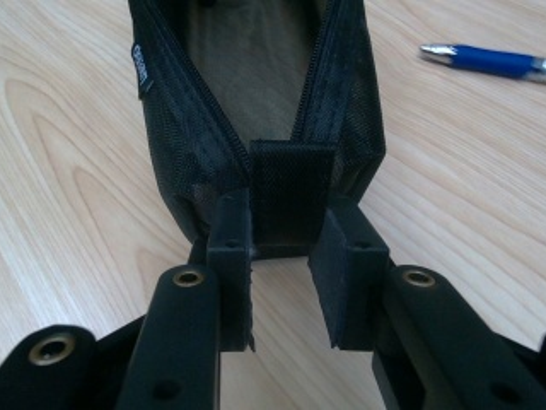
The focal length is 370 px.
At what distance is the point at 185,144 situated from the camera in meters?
0.094

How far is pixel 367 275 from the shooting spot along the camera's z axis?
0.078 metres

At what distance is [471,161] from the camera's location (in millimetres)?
180

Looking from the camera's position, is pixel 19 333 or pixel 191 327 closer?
pixel 191 327

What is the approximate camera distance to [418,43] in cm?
22.5

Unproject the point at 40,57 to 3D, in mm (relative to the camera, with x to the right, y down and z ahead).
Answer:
(-145, -92, 218)

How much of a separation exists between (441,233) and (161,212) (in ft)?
0.396

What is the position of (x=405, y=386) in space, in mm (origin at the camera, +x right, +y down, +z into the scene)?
(24, 33, 68)

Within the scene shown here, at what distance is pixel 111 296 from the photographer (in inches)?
5.63

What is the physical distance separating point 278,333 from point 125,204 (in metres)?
0.089

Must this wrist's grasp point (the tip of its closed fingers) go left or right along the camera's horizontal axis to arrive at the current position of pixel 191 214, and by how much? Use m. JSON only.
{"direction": "left", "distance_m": 0.023}

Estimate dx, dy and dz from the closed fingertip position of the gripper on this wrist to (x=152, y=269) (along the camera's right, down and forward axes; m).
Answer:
(-0.050, 0.018, 0.037)

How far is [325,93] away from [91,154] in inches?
5.26

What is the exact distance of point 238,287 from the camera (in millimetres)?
75

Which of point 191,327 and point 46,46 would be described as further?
point 46,46

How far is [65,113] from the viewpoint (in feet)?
0.635

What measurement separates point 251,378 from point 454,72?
0.191 metres

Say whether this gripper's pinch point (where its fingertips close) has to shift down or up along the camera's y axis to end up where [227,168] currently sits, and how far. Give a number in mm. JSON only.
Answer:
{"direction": "up", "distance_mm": 18}

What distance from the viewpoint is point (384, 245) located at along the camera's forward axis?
0.255ft

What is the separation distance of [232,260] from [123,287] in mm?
91

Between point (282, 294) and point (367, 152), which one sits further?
point (282, 294)

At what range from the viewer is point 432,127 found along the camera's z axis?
7.51 inches

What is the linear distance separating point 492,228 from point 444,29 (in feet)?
0.445

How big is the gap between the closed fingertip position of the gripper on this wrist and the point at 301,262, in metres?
0.043

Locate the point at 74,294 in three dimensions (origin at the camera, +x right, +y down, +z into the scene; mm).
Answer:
(-80, 36, 143)

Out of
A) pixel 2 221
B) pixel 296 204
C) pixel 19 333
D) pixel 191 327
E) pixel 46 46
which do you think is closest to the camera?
pixel 191 327

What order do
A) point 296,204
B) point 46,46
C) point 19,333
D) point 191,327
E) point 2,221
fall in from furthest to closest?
point 46,46, point 2,221, point 19,333, point 296,204, point 191,327
